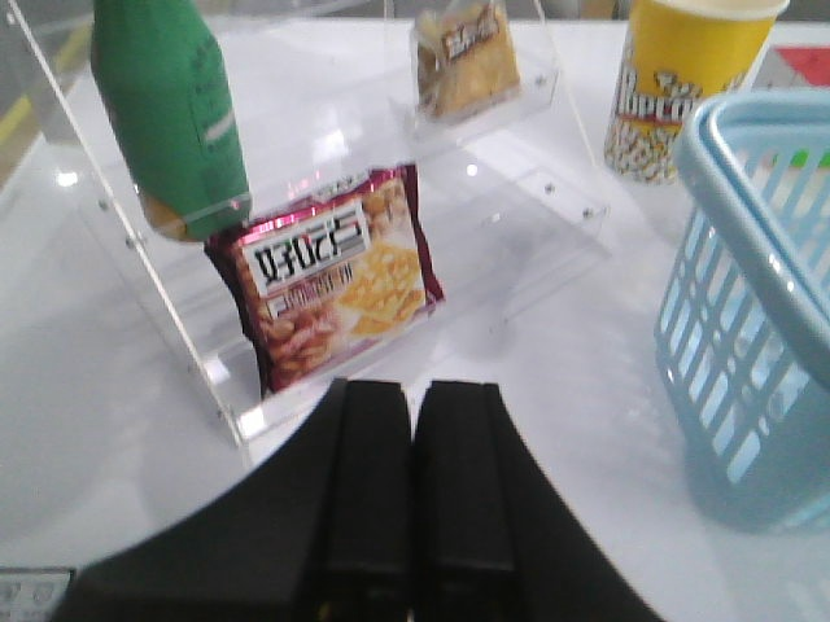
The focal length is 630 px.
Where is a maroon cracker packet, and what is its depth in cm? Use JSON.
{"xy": [339, 277], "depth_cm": 39.9}
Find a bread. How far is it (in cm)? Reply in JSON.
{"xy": [466, 58], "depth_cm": 45.1}
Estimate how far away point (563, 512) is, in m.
0.080
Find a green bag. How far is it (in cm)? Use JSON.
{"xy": [175, 117], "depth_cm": 32.9}
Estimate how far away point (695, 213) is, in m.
0.375
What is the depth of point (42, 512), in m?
0.374
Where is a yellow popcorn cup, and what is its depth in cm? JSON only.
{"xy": [681, 78], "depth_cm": 51.9}
